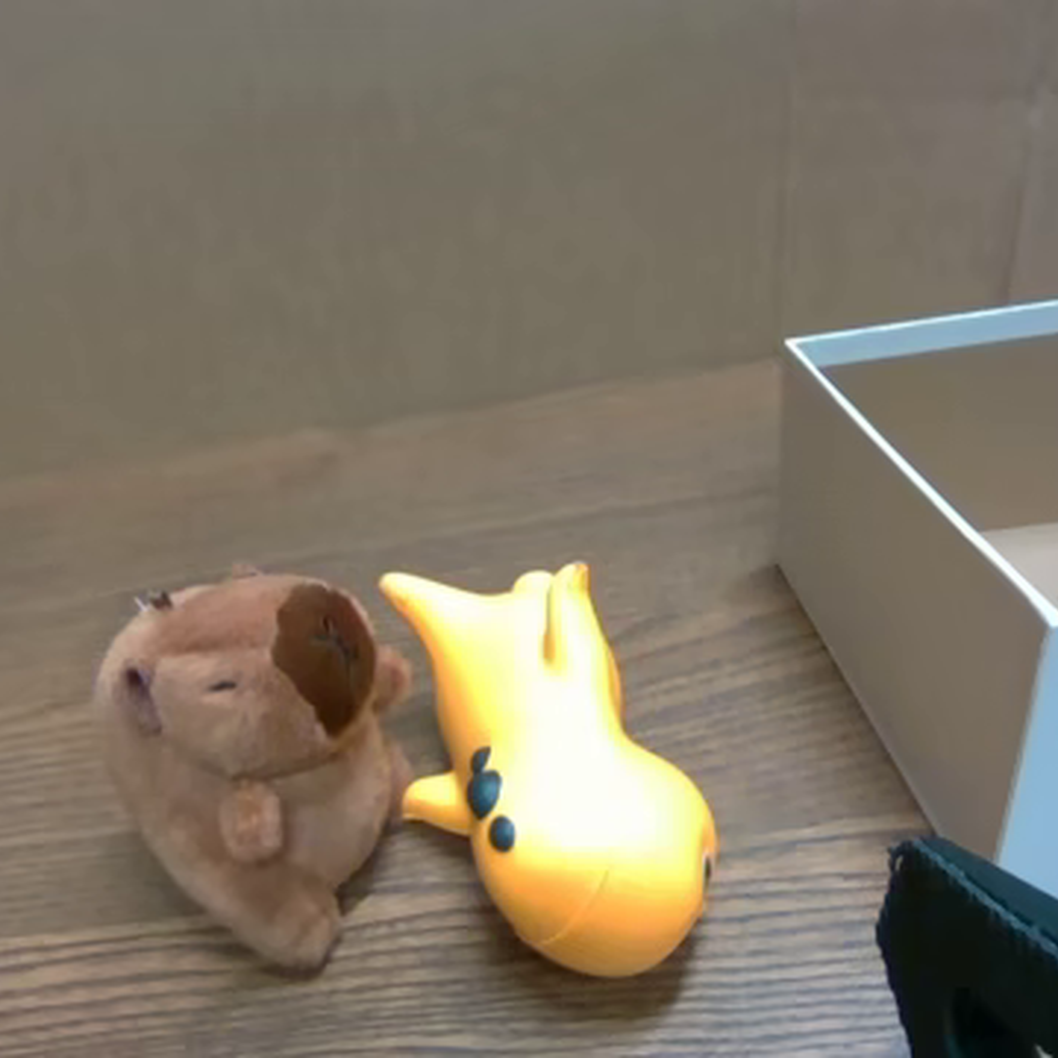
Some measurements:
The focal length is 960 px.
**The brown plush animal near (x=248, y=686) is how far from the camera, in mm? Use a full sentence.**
In this image, the depth of the brown plush animal near (x=248, y=686) is roughly 247 mm.

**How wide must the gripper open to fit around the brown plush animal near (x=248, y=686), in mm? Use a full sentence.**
The true width of the brown plush animal near (x=248, y=686) is 99 mm.

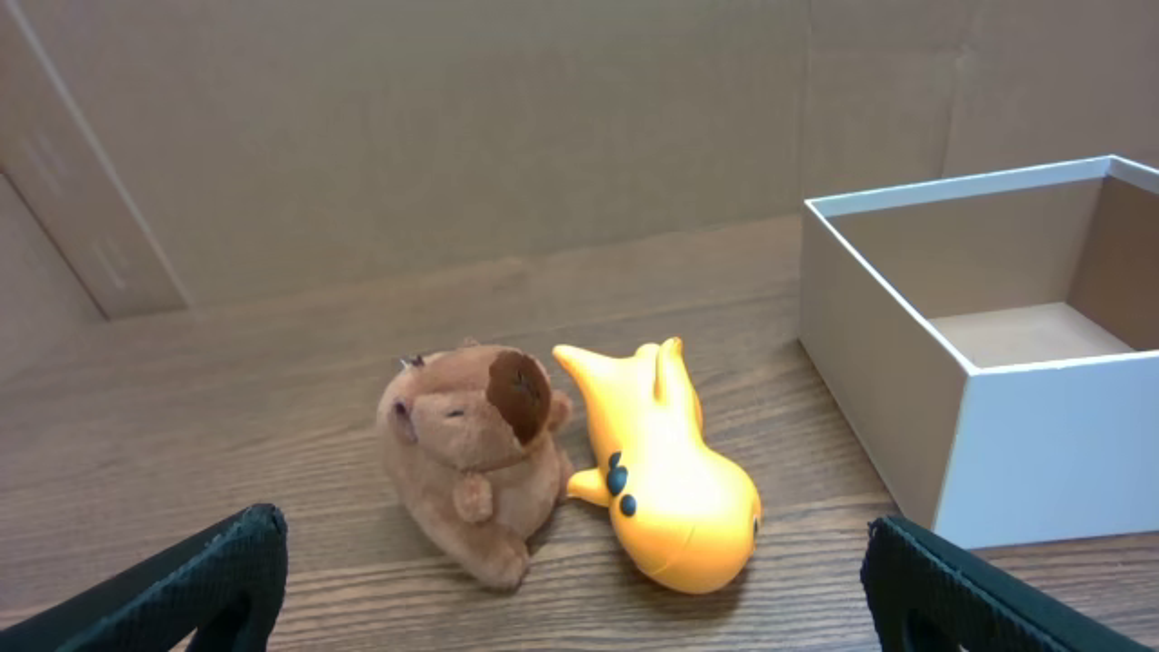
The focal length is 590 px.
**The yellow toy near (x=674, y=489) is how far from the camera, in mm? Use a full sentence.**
In this image, the depth of the yellow toy near (x=674, y=489) is roughly 238 mm.

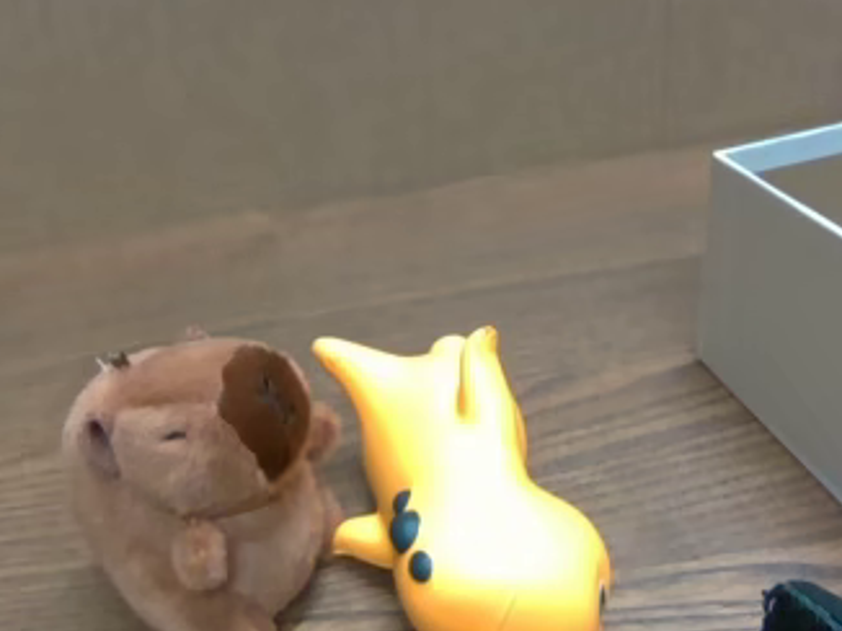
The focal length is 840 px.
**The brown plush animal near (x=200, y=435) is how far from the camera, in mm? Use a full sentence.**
In this image, the depth of the brown plush animal near (x=200, y=435) is roughly 245 mm.

